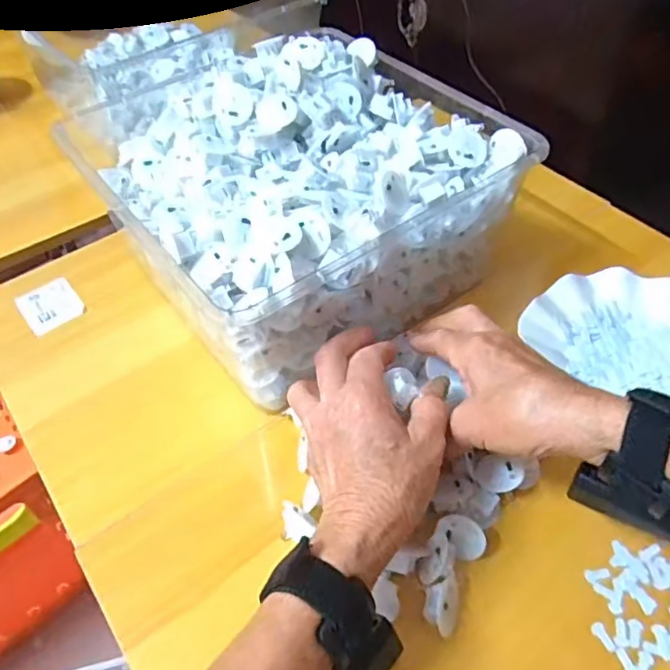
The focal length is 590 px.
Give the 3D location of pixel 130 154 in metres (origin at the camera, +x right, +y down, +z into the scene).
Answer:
(-0.177, -0.156, 0.508)

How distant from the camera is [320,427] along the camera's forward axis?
35.8 cm

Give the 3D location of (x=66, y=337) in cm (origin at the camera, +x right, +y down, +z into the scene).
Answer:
(-24.3, 0.2, 53.1)

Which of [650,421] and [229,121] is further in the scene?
[229,121]

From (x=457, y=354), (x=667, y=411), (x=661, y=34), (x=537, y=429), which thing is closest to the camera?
(x=667, y=411)

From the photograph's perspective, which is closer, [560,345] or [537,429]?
[537,429]

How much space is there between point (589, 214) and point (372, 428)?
429mm

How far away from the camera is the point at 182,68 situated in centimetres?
79.7

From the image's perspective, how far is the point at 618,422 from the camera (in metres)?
0.295

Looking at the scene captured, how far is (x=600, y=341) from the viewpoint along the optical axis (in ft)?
1.641

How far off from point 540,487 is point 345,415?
0.572 ft

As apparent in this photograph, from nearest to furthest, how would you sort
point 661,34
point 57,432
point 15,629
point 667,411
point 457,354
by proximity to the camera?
point 667,411 < point 457,354 < point 57,432 < point 15,629 < point 661,34

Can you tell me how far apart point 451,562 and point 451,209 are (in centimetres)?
24.7

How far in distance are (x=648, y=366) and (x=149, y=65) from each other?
707mm

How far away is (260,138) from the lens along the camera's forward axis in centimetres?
46.9

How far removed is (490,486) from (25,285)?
1.529 feet

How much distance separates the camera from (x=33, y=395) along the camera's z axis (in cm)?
49.0

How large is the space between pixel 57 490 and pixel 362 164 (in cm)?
32.7

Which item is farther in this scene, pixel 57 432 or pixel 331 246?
pixel 57 432

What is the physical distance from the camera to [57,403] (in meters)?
0.484

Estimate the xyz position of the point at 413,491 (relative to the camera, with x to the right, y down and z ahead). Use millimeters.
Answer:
(43, 85, 320)

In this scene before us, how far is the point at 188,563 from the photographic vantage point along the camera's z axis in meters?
0.393

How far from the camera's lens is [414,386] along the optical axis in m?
0.382
